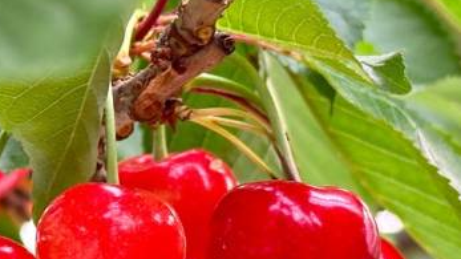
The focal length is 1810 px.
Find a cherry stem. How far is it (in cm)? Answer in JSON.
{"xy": [284, 140], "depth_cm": 27.0}
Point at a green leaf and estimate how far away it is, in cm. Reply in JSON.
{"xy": [53, 124], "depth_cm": 26.1}
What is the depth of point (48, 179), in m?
0.27
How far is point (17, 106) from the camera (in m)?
0.26
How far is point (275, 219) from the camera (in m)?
0.25
